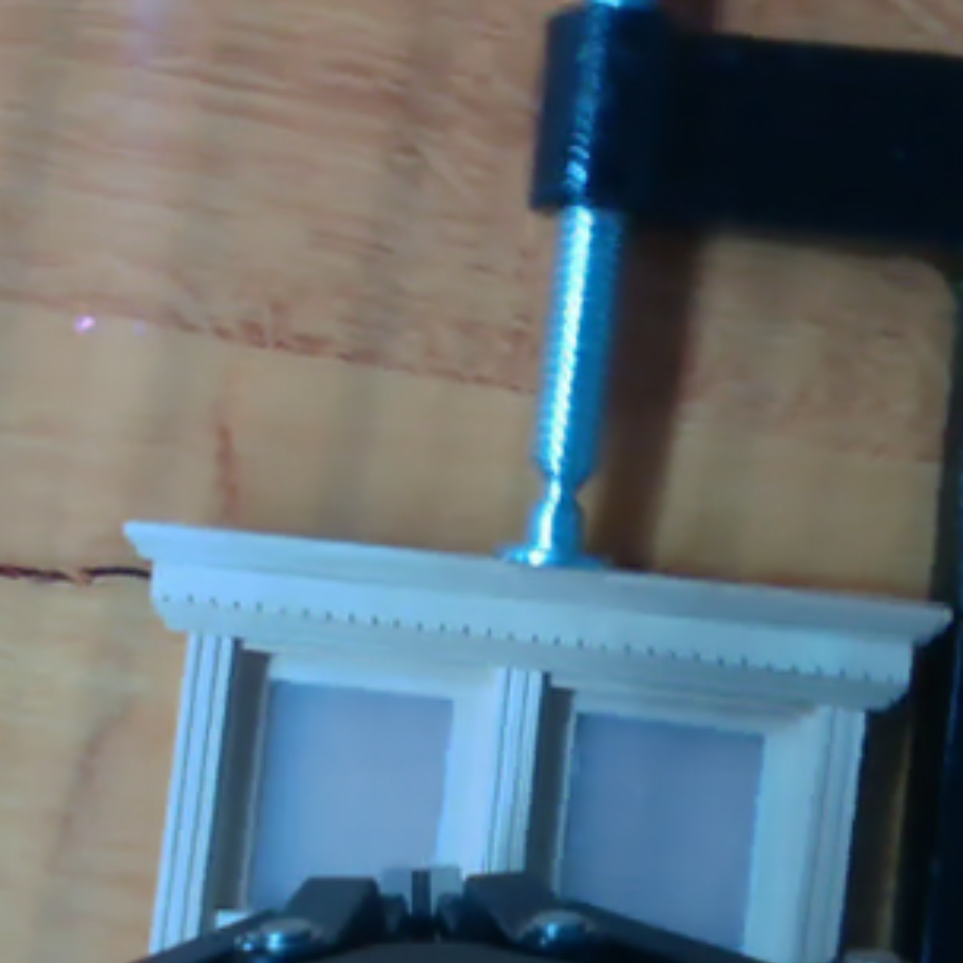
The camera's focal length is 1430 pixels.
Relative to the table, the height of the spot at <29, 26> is zero centimetres.
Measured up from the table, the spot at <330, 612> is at two centimetres.
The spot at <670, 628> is two centimetres above the table.
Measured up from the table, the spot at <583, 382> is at two centimetres.
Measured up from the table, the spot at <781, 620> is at two centimetres.
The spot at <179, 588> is two centimetres above the table.
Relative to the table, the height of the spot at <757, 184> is two centimetres.
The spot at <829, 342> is zero centimetres above the table.
